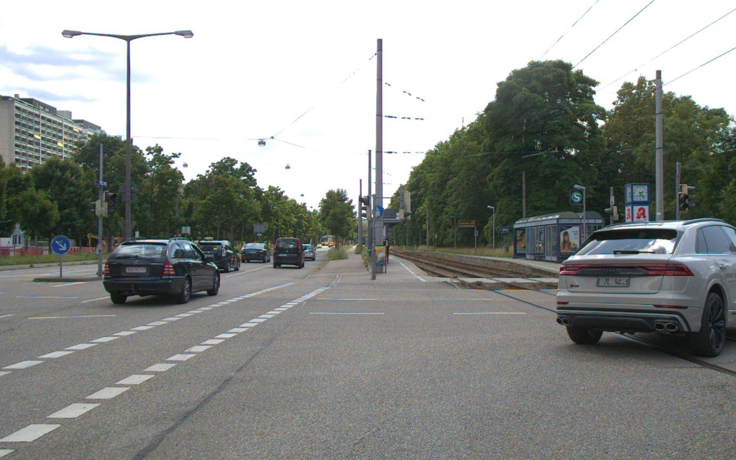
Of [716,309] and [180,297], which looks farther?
[180,297]

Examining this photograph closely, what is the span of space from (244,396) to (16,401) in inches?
80.9

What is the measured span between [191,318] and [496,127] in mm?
64006

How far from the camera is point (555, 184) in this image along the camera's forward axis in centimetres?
7256

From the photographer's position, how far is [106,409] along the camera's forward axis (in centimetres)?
646

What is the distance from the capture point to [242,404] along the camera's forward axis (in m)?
6.65

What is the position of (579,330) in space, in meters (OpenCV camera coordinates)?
(2.87, 1.30, 9.75)

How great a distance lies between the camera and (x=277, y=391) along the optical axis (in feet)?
23.4

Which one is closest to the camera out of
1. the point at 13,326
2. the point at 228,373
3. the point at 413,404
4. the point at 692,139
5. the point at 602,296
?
the point at 413,404

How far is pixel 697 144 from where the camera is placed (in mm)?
66909

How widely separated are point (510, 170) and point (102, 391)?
6818cm

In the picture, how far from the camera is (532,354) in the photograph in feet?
30.3

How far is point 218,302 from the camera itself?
56.4 ft

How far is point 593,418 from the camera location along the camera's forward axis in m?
6.08

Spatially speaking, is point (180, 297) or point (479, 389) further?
point (180, 297)

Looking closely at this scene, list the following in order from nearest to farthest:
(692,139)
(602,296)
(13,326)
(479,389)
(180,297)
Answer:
(479,389) < (602,296) < (13,326) < (180,297) < (692,139)

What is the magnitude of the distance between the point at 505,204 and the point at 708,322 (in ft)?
217

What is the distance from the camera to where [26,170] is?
77.7m

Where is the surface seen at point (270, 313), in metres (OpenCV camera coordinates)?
(-1.98, 1.60, 14.82)

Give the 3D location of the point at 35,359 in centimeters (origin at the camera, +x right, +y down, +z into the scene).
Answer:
(-402, 149, 897)

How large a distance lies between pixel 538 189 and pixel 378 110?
1649 inches

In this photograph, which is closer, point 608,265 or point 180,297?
point 608,265

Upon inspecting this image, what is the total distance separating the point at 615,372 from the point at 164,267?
1046 centimetres
